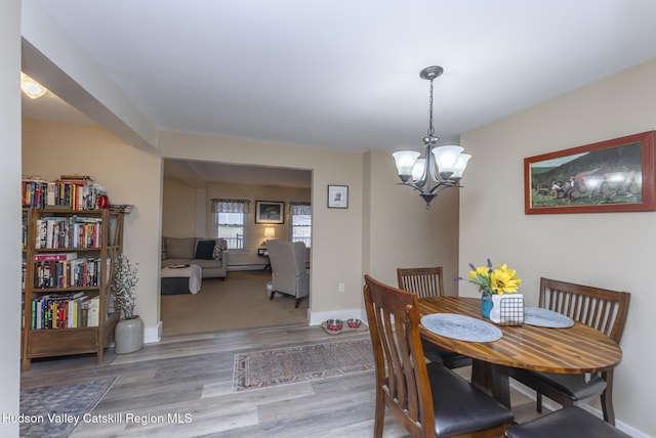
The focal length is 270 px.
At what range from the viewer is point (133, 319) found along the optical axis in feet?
9.09

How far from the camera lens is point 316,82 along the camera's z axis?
1.96 meters

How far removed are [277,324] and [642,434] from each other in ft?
10.4

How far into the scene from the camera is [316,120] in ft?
8.73

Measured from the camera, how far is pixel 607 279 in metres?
1.80

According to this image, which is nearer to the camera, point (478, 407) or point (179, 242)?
point (478, 407)

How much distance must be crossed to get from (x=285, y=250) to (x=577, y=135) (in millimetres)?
3664

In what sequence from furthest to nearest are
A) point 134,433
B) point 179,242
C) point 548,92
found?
point 179,242 > point 548,92 > point 134,433

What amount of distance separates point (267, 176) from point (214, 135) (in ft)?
10.9

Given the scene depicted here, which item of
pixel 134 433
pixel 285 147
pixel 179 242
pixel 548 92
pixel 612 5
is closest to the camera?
pixel 612 5

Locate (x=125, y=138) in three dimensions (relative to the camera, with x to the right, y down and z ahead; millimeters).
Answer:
(-1886, -750, 2559)

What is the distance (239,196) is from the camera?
770cm

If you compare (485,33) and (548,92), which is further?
(548,92)

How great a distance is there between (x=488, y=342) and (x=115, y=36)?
250 centimetres

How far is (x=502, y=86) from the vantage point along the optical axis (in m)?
1.96

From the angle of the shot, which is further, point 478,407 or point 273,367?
point 273,367

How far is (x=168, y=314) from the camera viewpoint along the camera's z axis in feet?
12.7

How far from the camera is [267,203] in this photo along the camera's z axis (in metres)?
7.91

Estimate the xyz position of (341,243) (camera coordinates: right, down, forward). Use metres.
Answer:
(0.19, 0.33, 3.77)

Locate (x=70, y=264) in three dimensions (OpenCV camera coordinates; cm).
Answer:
(-228, 40, 243)

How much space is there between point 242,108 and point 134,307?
7.78ft

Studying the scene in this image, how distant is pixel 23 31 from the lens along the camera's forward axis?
1.18 m

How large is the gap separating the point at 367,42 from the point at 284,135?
176 cm
